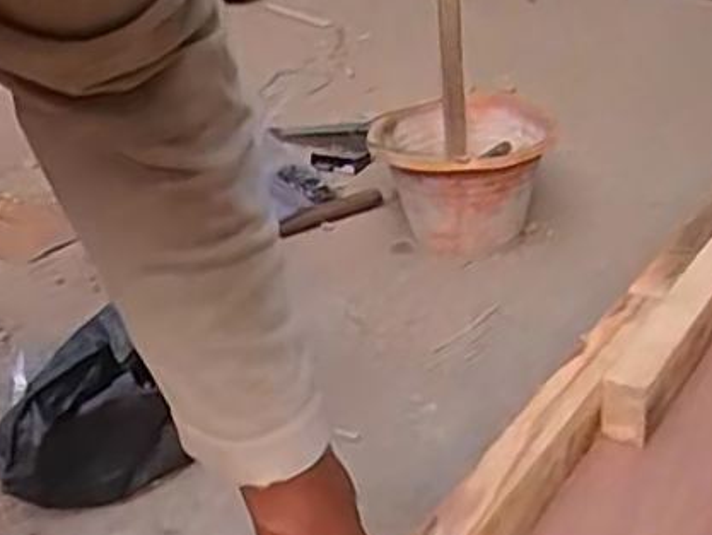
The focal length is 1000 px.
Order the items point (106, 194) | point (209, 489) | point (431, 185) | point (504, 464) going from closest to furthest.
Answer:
point (106, 194) < point (504, 464) < point (209, 489) < point (431, 185)

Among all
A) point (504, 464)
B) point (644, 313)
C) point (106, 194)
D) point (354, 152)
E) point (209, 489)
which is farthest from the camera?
point (354, 152)

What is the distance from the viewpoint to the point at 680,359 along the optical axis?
876 millimetres

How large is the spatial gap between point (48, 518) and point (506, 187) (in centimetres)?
67.1

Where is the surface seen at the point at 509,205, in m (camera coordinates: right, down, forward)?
(0.203, -0.081, 1.316)

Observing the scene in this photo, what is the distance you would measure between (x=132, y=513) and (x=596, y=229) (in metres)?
0.795

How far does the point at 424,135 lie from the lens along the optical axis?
1.438 metres

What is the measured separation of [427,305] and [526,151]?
26.9 cm

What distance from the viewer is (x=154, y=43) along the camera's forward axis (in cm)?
37.6

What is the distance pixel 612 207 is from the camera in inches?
56.63

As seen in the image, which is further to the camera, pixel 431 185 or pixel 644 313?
pixel 431 185

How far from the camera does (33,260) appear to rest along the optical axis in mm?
1459

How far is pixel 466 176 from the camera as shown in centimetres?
124.4

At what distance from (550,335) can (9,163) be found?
1328 mm

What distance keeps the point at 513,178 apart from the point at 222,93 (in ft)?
2.932

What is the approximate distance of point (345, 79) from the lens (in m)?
2.136

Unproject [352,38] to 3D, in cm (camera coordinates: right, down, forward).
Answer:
(-0.8, -54.8, 240.7)

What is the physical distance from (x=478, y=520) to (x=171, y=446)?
1.427ft

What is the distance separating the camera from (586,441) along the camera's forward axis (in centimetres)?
78.6

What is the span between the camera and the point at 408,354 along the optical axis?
1.178 m

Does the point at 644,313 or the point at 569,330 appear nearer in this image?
the point at 644,313

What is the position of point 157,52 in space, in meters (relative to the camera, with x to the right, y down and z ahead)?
(-0.074, -0.081, 0.380)

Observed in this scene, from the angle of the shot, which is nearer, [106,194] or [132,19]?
[132,19]
